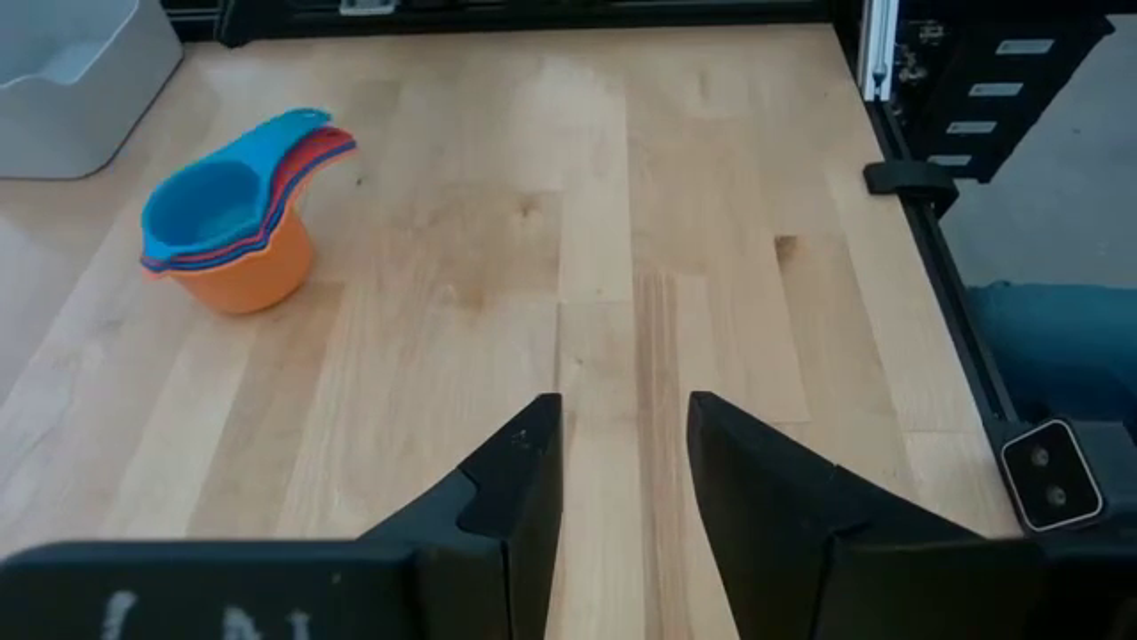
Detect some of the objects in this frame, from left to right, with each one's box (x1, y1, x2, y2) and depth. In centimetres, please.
white plastic bin: [0, 0, 183, 178], 43.8 cm
blue measuring cup: [142, 108, 330, 261], 35.2 cm
orange measuring cup: [142, 128, 355, 313], 33.6 cm
black drawer cabinet: [895, 16, 1112, 181], 53.7 cm

